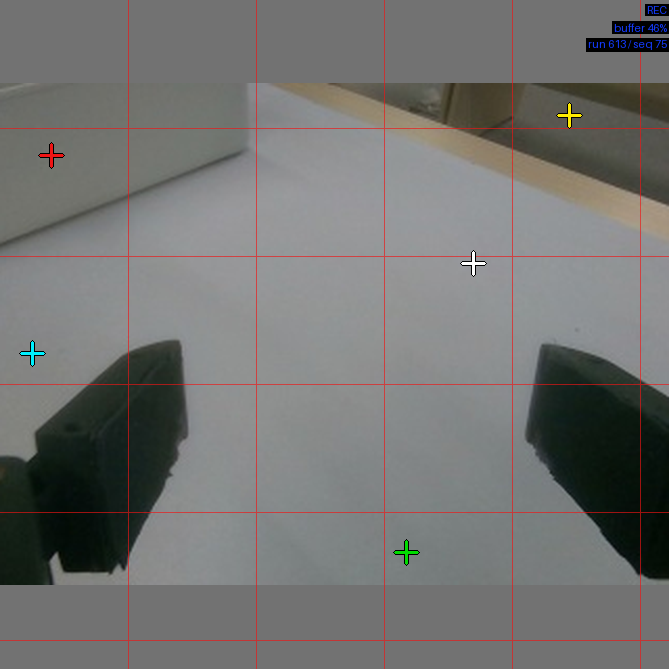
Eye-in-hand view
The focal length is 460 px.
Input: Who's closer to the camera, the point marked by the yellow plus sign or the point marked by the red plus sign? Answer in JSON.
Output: {"answer": "point marked by the red plus sign"}
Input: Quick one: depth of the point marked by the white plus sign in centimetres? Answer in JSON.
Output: {"answer_cm": 29.9}
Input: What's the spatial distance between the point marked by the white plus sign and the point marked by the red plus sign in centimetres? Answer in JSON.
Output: {"answer_cm": 29.0}
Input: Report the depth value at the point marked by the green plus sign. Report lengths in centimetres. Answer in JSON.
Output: {"answer_cm": 18.0}
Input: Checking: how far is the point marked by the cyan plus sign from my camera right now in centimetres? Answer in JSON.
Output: {"answer_cm": 24.4}
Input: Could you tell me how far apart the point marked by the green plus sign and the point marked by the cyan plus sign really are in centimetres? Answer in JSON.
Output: {"answer_cm": 22.0}
